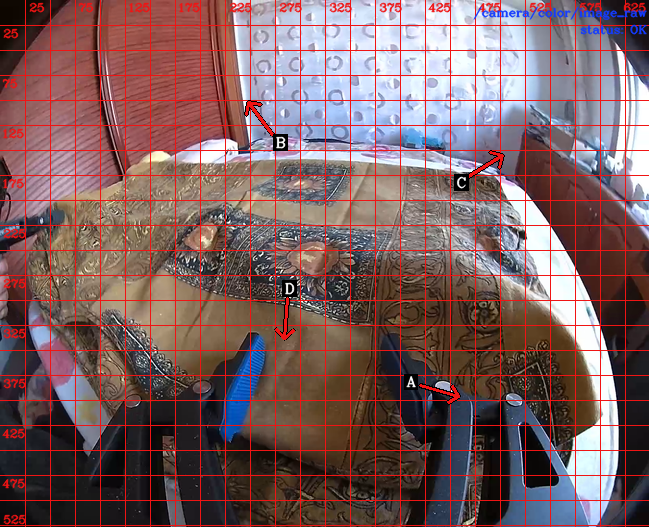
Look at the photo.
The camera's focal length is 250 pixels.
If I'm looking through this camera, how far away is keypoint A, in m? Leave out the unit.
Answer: 0.07
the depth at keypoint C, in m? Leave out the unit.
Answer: 1.44
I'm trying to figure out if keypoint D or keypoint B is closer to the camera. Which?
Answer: keypoint D
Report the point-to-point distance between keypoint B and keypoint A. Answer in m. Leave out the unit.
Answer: 2.48
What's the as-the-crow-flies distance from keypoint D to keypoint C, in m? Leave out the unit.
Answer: 2.18
